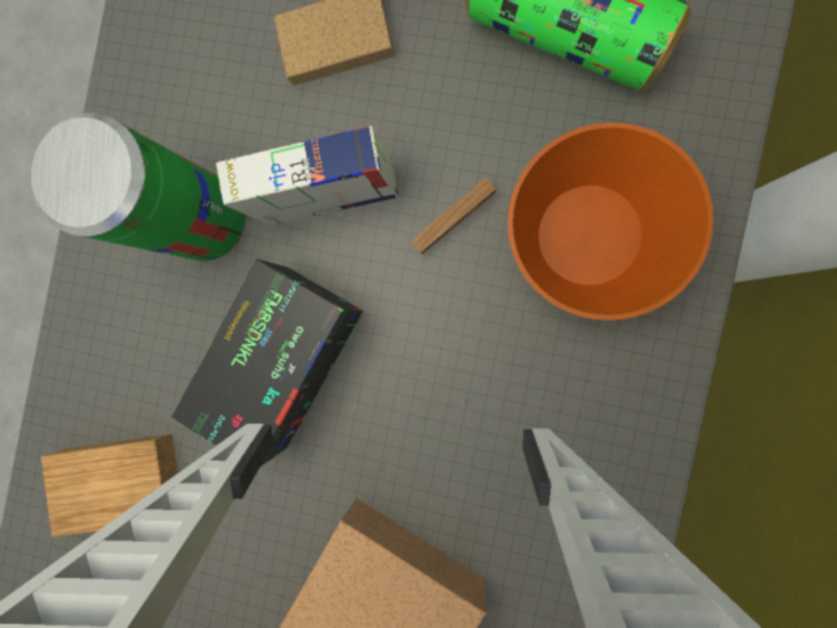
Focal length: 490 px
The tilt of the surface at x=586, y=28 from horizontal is 43 deg.
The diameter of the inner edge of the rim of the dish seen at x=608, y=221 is 11 centimeters.
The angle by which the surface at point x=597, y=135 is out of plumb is 24 deg.
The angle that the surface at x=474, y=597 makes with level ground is 89 deg.
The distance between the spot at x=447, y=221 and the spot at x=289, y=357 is 14 centimeters.
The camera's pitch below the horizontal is 83 deg.
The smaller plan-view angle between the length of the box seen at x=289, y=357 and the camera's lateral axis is 60 deg.
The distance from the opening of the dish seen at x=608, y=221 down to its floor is 5 centimeters.
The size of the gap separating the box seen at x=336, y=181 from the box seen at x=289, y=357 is 3 centimeters.
